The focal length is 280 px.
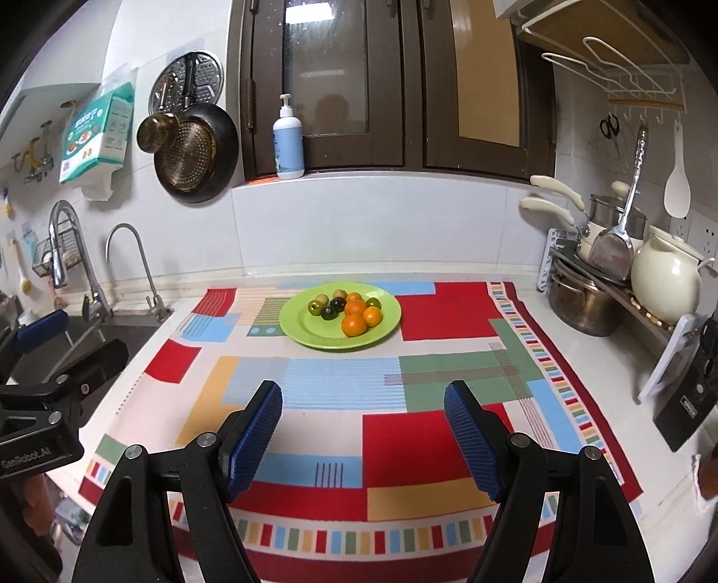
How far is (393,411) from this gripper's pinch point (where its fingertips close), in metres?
0.22

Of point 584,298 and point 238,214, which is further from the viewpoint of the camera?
point 238,214

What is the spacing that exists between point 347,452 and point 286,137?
542 mm

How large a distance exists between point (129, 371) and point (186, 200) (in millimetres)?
378

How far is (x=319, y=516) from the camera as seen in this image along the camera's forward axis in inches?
8.21

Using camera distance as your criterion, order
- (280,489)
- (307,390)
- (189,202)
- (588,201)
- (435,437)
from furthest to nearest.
1. (189,202)
2. (588,201)
3. (307,390)
4. (435,437)
5. (280,489)

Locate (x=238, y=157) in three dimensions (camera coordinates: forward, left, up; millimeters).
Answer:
(506, 278, 338)

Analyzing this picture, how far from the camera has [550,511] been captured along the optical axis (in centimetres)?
18.0

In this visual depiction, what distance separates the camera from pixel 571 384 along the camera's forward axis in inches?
13.08

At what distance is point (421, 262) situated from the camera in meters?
0.59

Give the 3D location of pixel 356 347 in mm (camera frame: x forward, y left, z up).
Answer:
(437, 10, -62)

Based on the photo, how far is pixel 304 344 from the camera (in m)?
0.42

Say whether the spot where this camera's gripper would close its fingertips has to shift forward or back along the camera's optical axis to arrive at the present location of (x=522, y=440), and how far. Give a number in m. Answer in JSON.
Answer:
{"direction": "back", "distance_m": 0.061}

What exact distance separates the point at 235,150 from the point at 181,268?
0.33 meters

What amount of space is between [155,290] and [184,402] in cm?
34.9

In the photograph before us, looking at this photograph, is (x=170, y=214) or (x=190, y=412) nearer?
(x=190, y=412)

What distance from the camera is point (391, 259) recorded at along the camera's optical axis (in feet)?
1.93

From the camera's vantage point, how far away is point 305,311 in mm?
522

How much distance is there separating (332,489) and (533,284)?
62.8 cm

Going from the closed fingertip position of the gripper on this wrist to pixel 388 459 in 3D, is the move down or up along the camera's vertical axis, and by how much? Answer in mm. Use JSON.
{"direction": "down", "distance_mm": 128}

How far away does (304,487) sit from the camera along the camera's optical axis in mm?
237

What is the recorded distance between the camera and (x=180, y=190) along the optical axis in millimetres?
456

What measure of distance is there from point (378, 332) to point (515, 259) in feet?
1.30

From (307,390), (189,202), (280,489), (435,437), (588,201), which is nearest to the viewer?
(280,489)

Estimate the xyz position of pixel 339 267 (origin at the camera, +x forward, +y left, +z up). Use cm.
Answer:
(59.5, 5.2, 8.9)

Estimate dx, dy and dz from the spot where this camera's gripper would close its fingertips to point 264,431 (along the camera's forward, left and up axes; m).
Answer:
(-0.040, 0.037, -0.008)

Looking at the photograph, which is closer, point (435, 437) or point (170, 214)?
point (435, 437)
